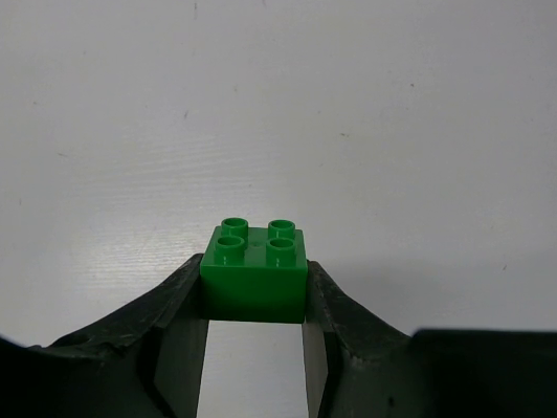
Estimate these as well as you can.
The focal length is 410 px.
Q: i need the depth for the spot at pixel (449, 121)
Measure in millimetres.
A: The spot at pixel (449, 121) sits about 369 mm away.
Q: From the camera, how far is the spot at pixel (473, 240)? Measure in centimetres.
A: Looks like 35.2 cm.
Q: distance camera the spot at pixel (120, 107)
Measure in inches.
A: About 14.7 in from the camera.
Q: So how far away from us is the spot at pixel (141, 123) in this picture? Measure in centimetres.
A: Around 37.1 cm.
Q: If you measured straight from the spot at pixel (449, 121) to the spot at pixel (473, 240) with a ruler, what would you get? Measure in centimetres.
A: Approximately 10.8 cm.
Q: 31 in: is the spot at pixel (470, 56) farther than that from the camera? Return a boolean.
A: False
